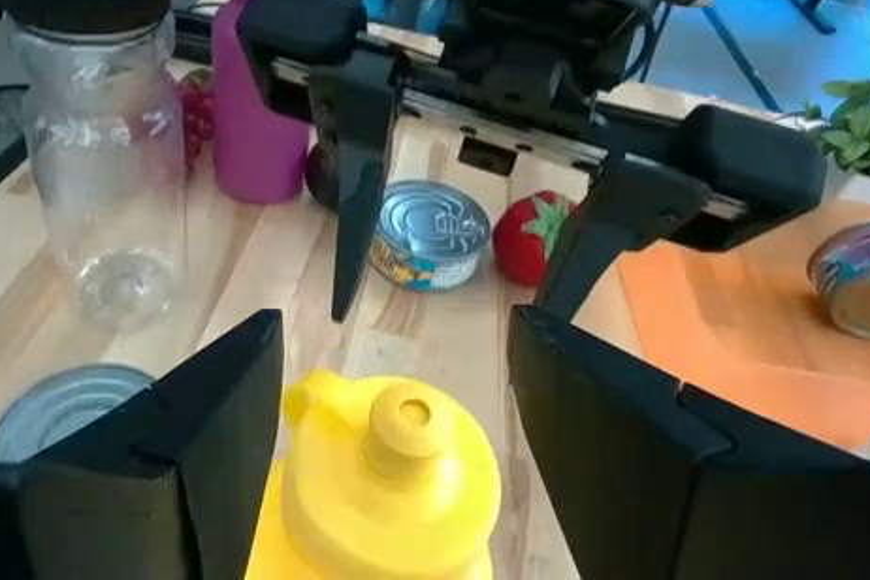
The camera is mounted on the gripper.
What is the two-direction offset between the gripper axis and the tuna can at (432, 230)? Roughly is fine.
It's 45 millimeters right and 89 millimeters down in the gripper's frame.
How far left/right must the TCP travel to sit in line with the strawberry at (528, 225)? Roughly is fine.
Best guess: 106 millimeters right.
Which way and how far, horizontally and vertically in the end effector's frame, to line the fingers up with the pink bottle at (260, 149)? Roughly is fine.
Go 75 millimeters left and 39 millimeters down.
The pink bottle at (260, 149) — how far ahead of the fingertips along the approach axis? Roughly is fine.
About 331 millimeters, forward only.
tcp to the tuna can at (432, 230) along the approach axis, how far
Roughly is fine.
Something like 300 millimeters.
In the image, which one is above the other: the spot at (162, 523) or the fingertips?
In the image, the fingertips are above the spot at (162, 523).
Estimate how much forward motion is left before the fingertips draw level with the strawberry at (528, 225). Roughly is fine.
I'd say 285 millimeters.
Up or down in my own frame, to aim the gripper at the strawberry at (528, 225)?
Move down.
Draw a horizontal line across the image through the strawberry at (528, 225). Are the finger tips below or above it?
In the image, the finger tips are below the strawberry at (528, 225).
